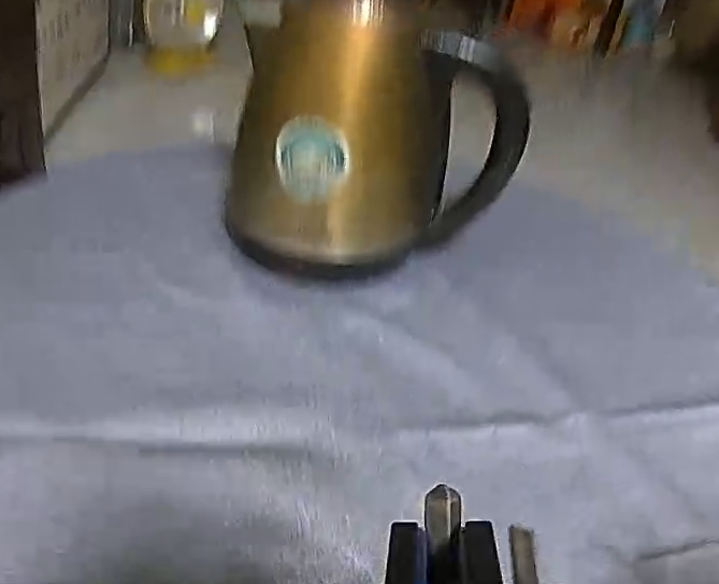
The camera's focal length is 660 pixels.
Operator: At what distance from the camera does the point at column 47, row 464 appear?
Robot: 14.0 inches
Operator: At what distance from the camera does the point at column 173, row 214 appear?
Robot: 22.9 inches
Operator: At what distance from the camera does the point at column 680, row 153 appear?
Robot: 103.8 inches
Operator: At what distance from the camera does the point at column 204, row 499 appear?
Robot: 13.9 inches
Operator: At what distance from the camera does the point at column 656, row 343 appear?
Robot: 20.6 inches
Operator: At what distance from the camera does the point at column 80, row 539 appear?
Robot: 12.6 inches
